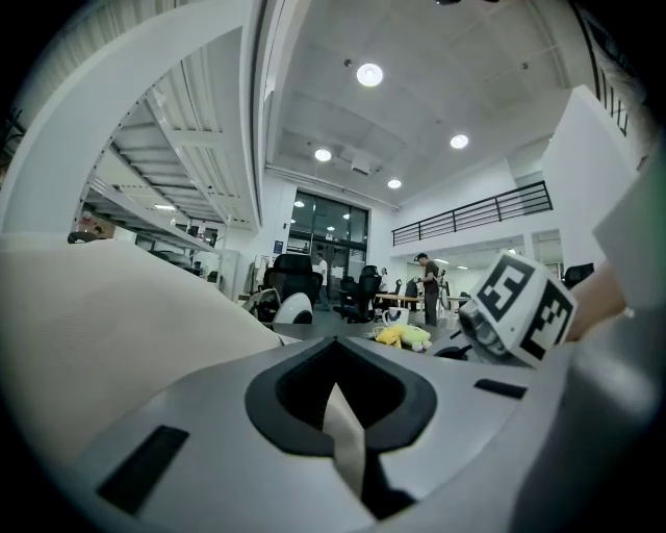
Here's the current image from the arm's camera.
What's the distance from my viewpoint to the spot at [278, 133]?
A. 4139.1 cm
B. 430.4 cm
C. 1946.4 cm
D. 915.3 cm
B. 430.4 cm

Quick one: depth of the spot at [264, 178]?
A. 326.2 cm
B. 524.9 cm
B. 524.9 cm

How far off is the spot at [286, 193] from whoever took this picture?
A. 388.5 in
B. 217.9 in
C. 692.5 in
B. 217.9 in

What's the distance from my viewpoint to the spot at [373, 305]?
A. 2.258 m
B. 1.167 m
A. 2.258 m

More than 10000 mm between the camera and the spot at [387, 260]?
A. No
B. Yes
A. No

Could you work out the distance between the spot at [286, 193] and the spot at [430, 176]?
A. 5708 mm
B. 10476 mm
A. 5708 mm

